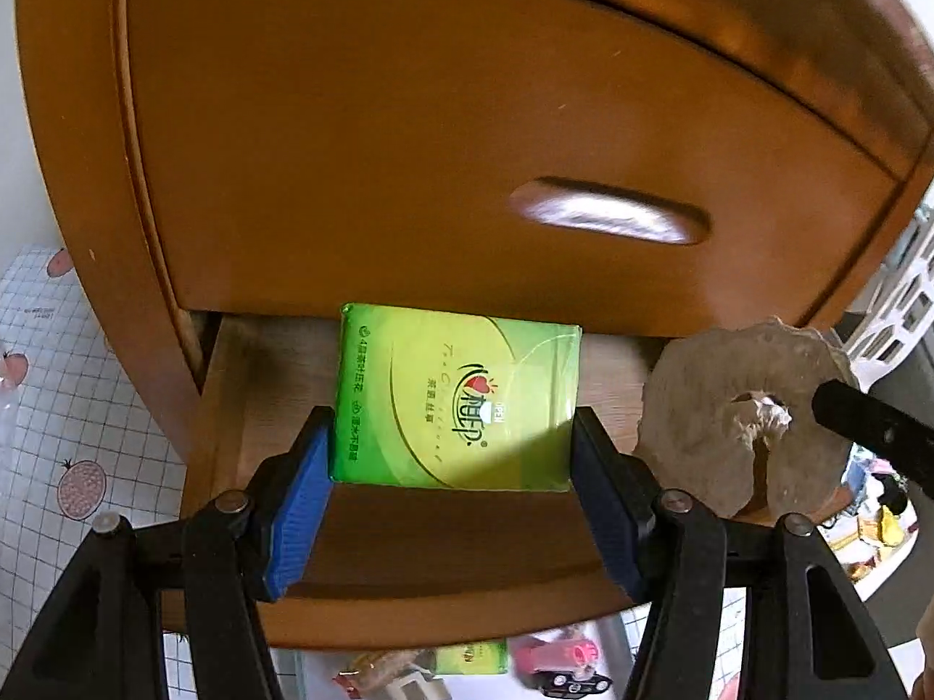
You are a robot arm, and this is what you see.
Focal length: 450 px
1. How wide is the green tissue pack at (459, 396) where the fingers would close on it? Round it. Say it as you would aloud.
Six centimetres
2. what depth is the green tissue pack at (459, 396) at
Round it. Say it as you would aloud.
Eleven centimetres
